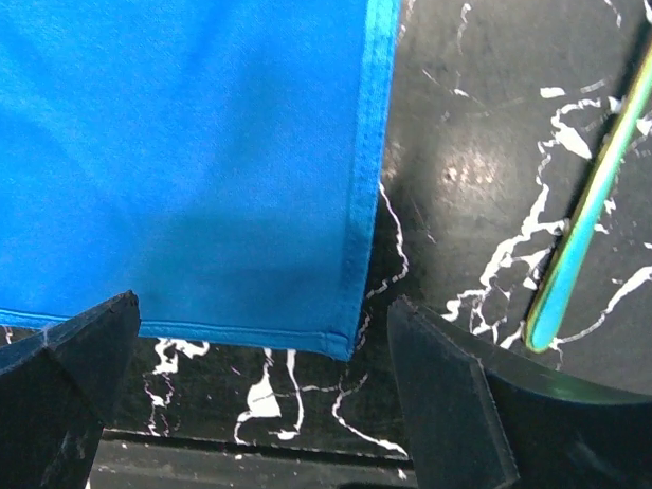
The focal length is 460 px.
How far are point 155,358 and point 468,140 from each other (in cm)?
14.1

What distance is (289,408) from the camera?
0.188 m

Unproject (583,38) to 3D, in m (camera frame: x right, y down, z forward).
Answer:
(0.070, -0.056, 0.133)

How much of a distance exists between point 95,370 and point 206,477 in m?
0.126

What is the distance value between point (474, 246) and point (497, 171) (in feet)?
0.083

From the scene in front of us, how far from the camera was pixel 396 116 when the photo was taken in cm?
14.1

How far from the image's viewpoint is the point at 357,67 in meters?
0.135

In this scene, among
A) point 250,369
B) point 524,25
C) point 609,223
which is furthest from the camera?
point 250,369

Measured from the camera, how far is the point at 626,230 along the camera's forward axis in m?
0.154

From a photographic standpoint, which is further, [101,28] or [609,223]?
[609,223]

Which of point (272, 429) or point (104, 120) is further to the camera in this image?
point (272, 429)

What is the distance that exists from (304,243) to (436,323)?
0.057 m

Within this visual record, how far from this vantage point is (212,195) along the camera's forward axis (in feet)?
0.497

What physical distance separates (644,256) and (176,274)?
158 millimetres

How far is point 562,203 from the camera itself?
0.151m

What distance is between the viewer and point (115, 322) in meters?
0.122

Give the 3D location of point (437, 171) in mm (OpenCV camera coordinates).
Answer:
(34, -23, 148)

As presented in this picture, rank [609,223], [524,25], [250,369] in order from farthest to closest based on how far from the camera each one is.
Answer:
[250,369], [609,223], [524,25]

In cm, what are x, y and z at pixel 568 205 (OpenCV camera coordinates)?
(7.6, -1.2, 15.1)

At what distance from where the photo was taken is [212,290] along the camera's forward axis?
0.543 feet

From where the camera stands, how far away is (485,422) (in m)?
0.081

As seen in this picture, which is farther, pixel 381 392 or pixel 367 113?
pixel 381 392
